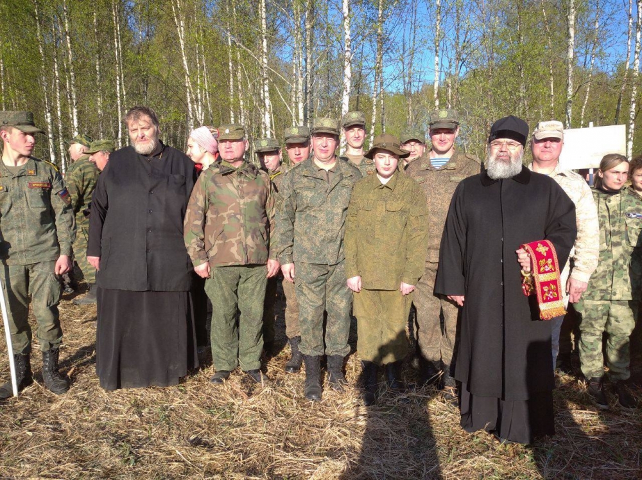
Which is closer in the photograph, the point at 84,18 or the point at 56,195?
the point at 56,195

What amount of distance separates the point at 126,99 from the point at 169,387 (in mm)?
15414

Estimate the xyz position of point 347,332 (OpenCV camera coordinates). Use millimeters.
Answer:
(247, 858, 3996)

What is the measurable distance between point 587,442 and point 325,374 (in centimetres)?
226

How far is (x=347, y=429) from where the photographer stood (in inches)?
132

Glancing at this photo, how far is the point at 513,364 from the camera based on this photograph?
304 centimetres

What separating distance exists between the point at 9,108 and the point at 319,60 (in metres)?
13.4

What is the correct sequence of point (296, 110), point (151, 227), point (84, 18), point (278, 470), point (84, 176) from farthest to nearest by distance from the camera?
point (84, 18) > point (296, 110) > point (84, 176) > point (151, 227) > point (278, 470)

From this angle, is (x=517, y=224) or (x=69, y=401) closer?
(x=517, y=224)

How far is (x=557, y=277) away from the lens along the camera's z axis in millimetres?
2879

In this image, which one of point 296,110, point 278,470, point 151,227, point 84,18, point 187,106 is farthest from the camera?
point 187,106

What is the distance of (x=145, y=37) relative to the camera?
18453 mm

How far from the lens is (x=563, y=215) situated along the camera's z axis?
3.06 m

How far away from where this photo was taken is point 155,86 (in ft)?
72.5

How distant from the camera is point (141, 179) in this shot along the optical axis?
3686mm

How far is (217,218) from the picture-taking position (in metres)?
3.78

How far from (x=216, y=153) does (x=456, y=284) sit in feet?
9.47

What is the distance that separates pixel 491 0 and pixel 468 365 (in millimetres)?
17519

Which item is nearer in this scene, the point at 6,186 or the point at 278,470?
the point at 278,470

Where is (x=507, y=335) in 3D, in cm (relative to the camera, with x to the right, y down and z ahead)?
(133, 68, 307)

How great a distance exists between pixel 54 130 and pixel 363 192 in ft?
53.3

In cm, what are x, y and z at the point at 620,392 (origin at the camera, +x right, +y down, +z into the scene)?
(268, 137, 385)

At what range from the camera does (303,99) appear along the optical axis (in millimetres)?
11445
